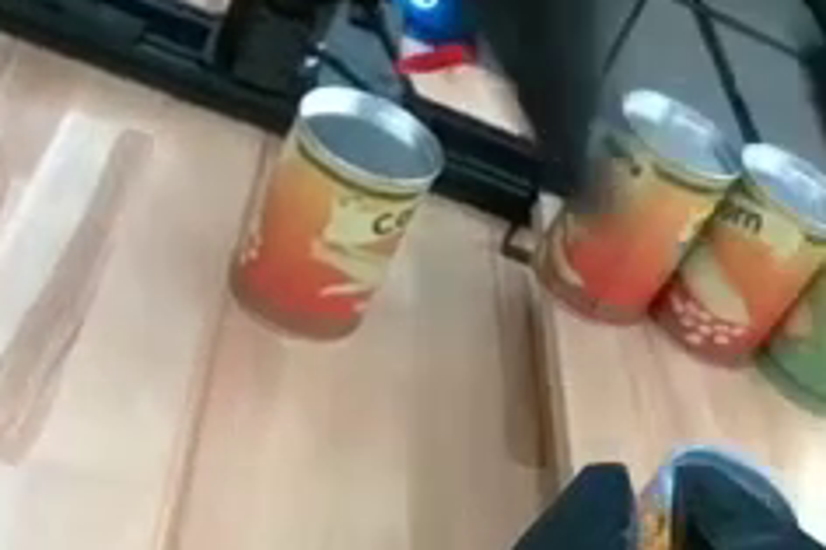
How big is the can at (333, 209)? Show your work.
Real size: about 11.4 cm
Opposite edges: (276, 325), (387, 102)
Size in pixels = sqrt((387 - 276)^2 + (325 - 102)^2) = 249 px
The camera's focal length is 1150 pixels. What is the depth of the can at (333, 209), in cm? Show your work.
Distance from the camera = focal length * real size / size in pixels = 1150 * 11.4 / 249 = 52.7 cm
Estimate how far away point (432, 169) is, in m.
0.510
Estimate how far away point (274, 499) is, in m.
0.460
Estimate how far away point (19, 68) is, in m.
0.585
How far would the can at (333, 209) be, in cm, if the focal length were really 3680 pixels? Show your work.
Distance from the camera = focal length * real size / size in pixels = 3680 * 11.4 / 249 = 168.5 cm
